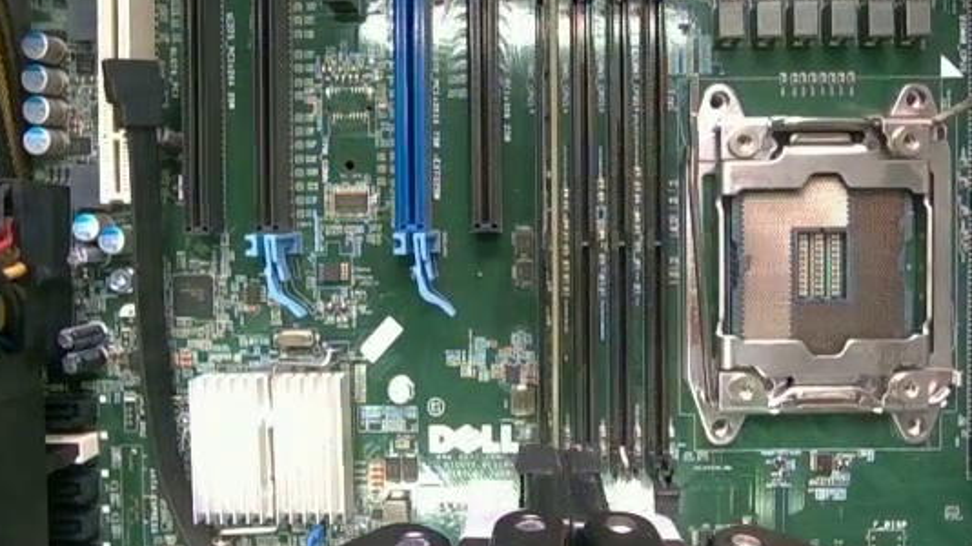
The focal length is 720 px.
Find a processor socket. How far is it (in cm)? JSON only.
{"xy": [816, 228], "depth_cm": 20.2}
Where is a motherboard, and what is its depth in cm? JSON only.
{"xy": [739, 222], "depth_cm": 20.3}
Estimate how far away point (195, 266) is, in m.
0.210
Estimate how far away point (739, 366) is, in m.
0.201
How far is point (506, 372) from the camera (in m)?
0.207
